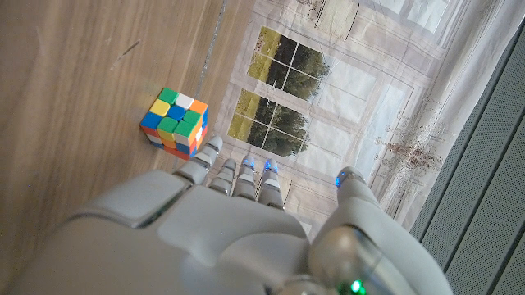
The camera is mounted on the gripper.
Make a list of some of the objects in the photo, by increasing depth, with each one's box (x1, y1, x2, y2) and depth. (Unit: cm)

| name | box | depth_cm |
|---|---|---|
| colorful rubik's cube | [140, 88, 208, 160] | 21.4 |
| printed window fabric sheet | [214, 0, 525, 238] | 62.5 |

